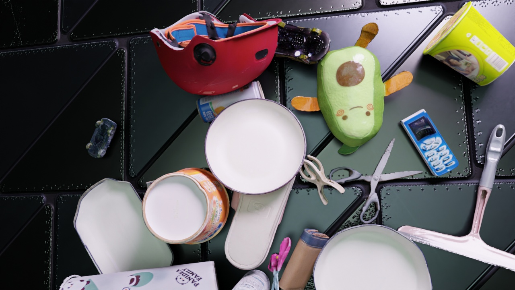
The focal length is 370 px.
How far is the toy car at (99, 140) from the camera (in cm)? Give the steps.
Edge pixels: (109, 119), (92, 157)
Real size parallel to the image plane ~ 9.2 cm
Apparent size = sqrt((109 - 92)**2 + (157 - 119)**2) = 42 px
Depth = focal length * real size / apparent size = 370 * 9.2 / 42 = 81.0 cm
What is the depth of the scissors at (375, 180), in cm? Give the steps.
Edge pixels: (359, 217), (422, 171)
Real size parallel to the image plane ~ 15.1 cm
Apparent size = sqrt((422 - 359)**2 + (217 - 171)**2) = 78 px
Depth = focal length * real size / apparent size = 370 * 15.1 / 78 = 71.6 cm
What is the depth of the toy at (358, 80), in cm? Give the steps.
Edge pixels: (294, 107), (377, 24)
Real size parallel to the image plane ~ 22.5 cm
Apparent size = sqrt((377 - 294)**2 + (107 - 24)**2) = 117 px
Depth = focal length * real size / apparent size = 370 * 22.5 / 117 = 71.2 cm
